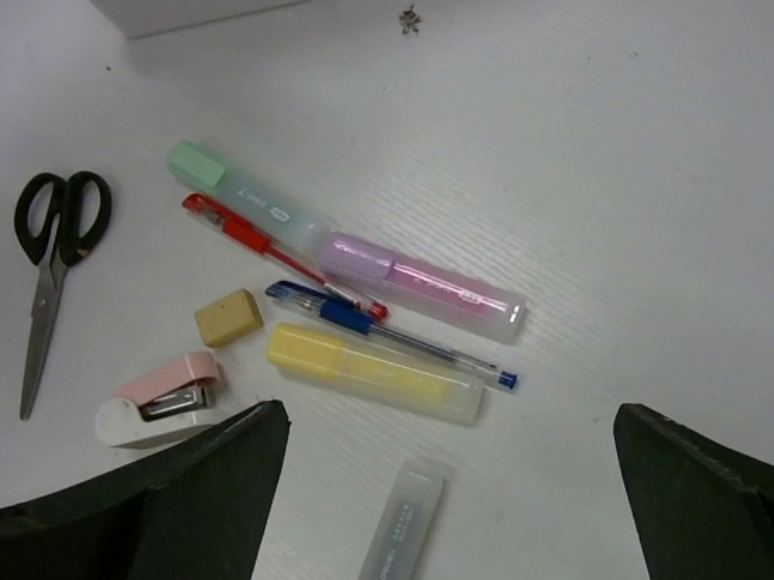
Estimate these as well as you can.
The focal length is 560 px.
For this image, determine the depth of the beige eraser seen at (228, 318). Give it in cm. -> Approximately 31 cm.
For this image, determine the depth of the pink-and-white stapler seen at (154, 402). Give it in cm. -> Approximately 29 cm.
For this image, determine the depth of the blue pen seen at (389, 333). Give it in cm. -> Approximately 30 cm.
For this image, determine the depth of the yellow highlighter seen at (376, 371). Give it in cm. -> Approximately 29 cm.
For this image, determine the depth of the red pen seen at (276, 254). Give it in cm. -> Approximately 32 cm.
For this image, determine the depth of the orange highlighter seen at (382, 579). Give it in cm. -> Approximately 27 cm.
